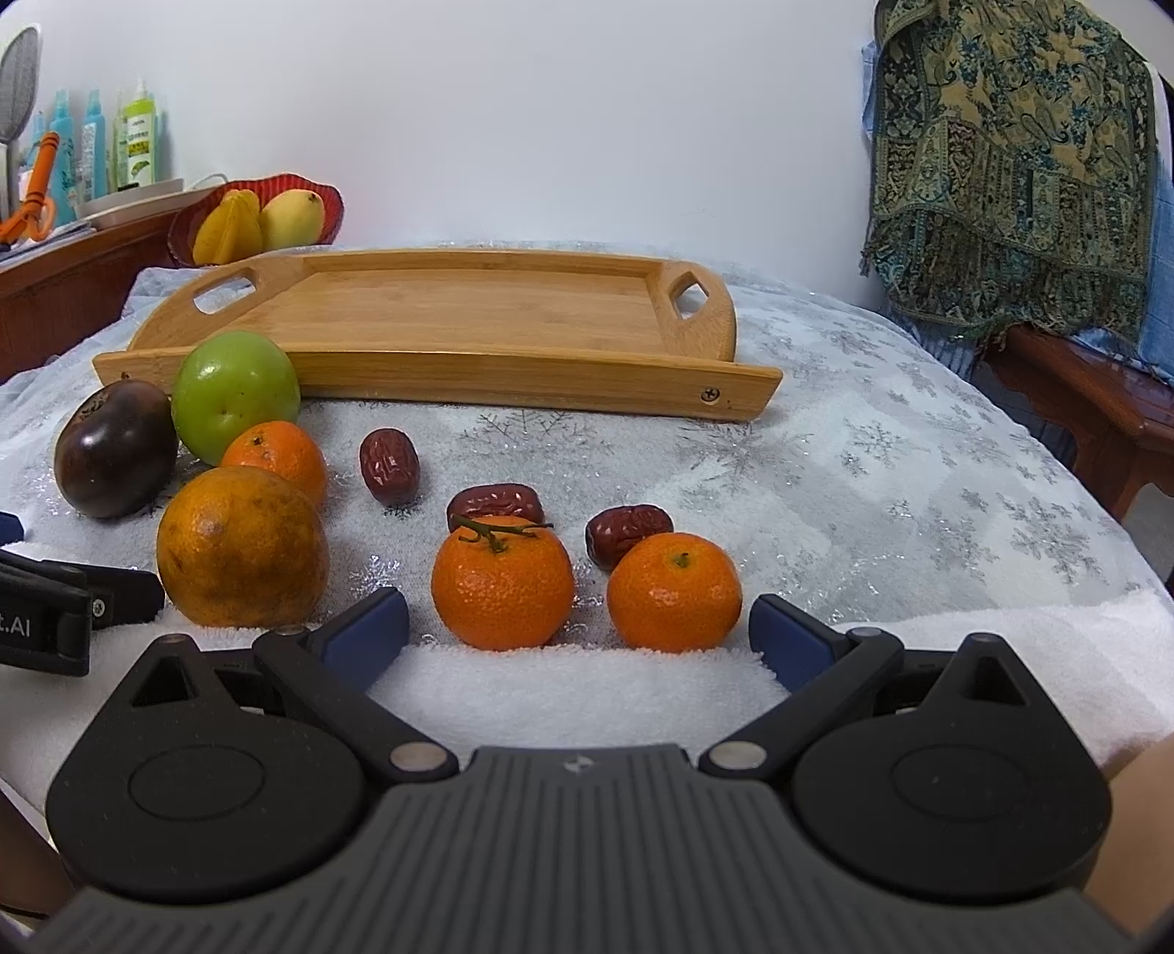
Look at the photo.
Q: Would you mind estimating how wide the mandarin at (674, 594) is? Answer in a sentence.
A: The true width of the mandarin at (674, 594) is 0.037 m.
Q: What is the Euclidean distance between the red date at (613, 531) and the red ribbed bowl at (185, 223)? Answer in a sentence.
A: Taking depth into account, the red date at (613, 531) and the red ribbed bowl at (185, 223) are 0.648 m apart.
